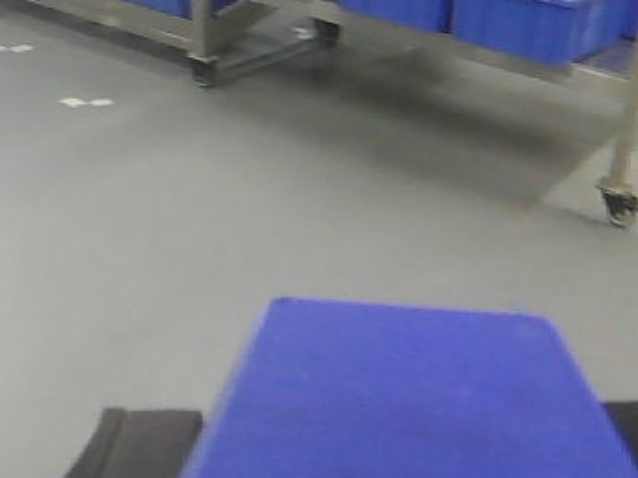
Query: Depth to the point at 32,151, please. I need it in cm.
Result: 255
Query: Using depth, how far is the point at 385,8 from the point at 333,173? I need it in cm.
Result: 47
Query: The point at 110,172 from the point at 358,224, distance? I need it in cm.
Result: 69
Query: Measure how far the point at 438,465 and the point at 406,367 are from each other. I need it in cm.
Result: 2
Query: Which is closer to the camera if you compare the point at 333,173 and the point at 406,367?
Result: point at 406,367
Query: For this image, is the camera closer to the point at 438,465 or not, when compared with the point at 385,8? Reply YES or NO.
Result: YES.
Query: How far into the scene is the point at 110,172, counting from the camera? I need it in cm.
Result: 247
